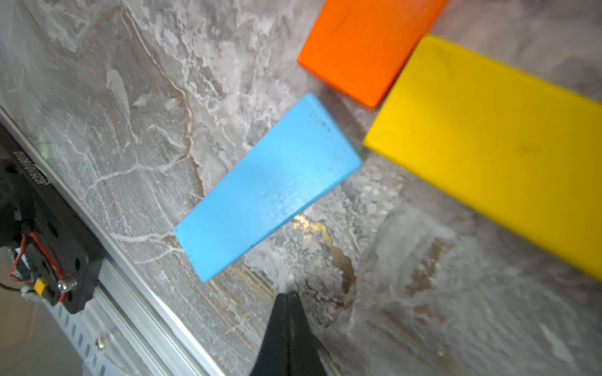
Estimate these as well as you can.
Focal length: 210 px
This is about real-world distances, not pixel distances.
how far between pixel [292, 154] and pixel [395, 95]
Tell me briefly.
That's roughly 3.4 cm.

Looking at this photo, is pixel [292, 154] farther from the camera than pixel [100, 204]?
no

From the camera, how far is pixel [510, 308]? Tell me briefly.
Pixel [510, 308] sits about 6.7 cm away.

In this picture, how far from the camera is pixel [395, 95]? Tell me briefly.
Looks like 5.8 cm.

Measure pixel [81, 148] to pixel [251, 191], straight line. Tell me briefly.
About 14.4 cm, straight-line.

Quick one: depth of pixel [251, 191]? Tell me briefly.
The depth is 8.1 cm.

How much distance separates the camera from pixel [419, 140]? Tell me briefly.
That's 5.8 cm.

